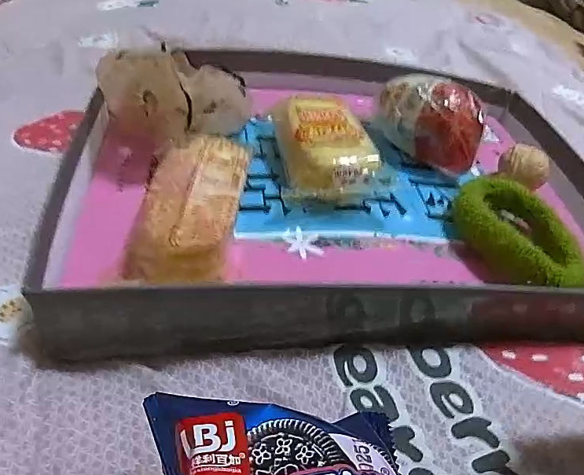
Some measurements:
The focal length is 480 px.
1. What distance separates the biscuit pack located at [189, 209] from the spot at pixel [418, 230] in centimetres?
11.6 cm.
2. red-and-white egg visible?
Yes.
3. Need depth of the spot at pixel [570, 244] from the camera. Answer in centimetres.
22.5 cm.
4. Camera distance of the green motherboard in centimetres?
Green motherboard not found.
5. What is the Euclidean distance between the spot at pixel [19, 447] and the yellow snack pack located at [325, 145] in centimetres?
18.7 cm.
